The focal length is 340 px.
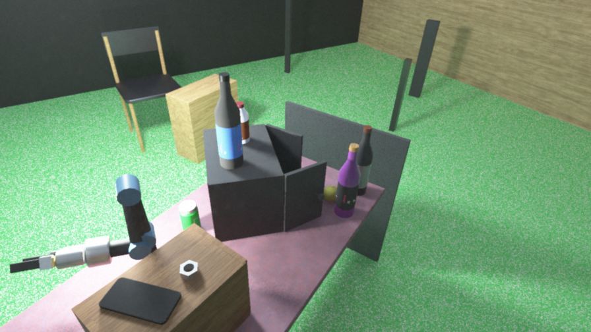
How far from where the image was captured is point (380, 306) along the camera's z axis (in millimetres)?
1756

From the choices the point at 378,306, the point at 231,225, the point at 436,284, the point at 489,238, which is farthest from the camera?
the point at 489,238

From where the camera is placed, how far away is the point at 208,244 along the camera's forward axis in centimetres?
87.9

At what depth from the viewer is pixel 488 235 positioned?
7.168 feet

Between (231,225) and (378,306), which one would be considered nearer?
(231,225)

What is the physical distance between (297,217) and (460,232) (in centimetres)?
144.7

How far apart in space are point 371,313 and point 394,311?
4.73 inches

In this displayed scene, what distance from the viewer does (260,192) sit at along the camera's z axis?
1102 mm

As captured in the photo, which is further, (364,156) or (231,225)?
(364,156)

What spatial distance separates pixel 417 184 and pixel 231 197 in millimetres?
1872

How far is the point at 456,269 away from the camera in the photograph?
1963 mm

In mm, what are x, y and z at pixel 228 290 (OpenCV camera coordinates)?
(-159, 296, 821)

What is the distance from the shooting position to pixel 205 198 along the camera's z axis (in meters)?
1.364

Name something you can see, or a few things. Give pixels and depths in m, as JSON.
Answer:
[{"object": "phone", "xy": [140, 300], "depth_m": 0.738}, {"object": "nut", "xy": [187, 267], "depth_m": 0.811}, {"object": "bottle", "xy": [365, 159], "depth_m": 1.303}, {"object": "jar", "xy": [188, 214], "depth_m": 1.151}]

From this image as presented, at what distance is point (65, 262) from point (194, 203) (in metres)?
0.416

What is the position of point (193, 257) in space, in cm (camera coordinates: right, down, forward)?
(-25.0, 22.4, 84.6)

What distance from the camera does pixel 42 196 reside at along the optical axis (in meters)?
2.333

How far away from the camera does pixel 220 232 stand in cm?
115.9
